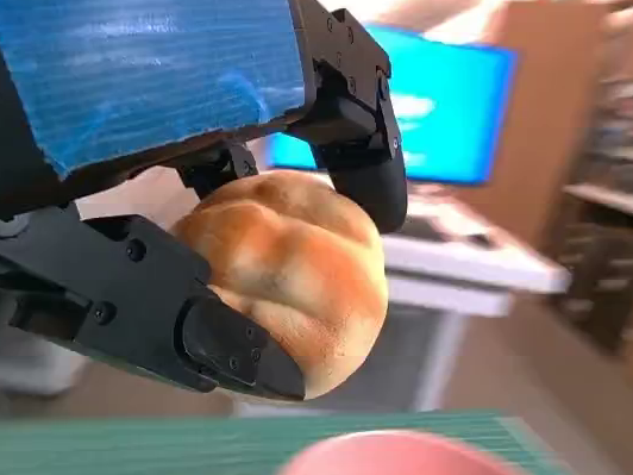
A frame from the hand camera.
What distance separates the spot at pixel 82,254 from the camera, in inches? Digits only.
2.8
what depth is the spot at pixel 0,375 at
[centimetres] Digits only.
137.3
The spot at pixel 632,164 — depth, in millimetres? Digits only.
2742
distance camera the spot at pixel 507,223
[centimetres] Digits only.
331.6
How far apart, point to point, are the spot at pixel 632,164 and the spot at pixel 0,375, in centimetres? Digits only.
323.9
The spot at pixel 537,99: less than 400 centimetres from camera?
Yes
